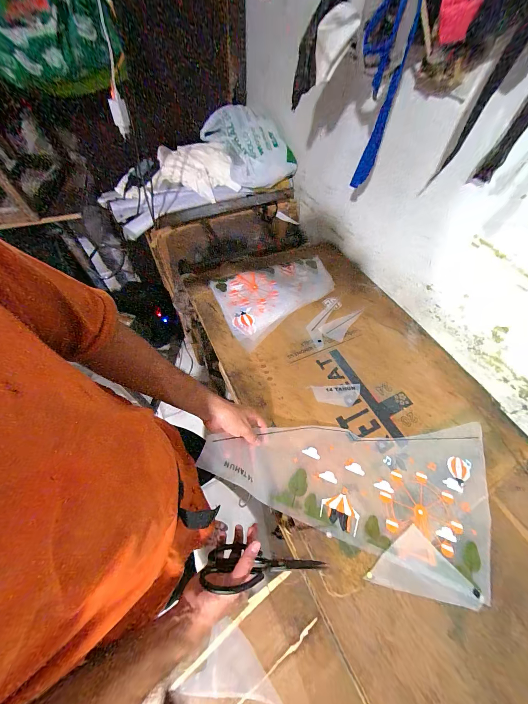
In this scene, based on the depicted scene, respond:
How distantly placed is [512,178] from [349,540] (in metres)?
0.77

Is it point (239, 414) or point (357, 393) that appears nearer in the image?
point (239, 414)

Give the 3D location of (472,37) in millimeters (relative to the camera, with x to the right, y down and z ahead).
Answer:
(353, -532, 443)

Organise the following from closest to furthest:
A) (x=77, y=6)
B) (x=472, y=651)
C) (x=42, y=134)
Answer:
1. (x=472, y=651)
2. (x=77, y=6)
3. (x=42, y=134)

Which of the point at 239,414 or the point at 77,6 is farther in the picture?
the point at 77,6

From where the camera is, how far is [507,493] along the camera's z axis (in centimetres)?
56.8

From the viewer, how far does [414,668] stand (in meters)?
0.41

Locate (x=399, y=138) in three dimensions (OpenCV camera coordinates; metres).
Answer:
(0.351, -0.555, 0.680)

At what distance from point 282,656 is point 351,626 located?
4.76 inches

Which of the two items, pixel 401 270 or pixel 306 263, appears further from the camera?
pixel 306 263

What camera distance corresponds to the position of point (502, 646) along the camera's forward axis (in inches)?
17.49

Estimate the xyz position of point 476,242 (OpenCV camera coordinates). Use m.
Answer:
(0.499, -0.256, 0.614)

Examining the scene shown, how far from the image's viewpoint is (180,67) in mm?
986

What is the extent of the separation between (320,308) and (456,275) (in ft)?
1.19

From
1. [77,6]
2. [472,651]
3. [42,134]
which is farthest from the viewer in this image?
[42,134]

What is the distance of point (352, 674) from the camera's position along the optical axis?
0.41m

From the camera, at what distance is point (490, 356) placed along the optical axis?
2.251ft

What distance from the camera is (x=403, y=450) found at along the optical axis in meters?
0.59

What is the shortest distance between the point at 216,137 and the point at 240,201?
31.6 cm

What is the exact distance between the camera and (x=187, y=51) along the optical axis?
2.997 ft

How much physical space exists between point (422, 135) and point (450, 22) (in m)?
0.23

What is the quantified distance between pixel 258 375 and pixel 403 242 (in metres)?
0.62

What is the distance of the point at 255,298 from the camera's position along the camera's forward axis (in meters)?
0.83
